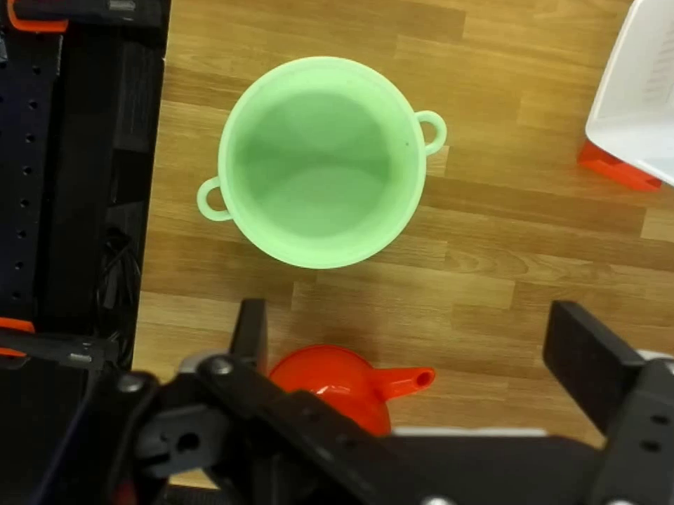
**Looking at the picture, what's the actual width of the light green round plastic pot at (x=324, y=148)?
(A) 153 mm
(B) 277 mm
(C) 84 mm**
A

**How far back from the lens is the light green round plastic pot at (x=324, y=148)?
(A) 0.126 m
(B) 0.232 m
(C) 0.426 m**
C

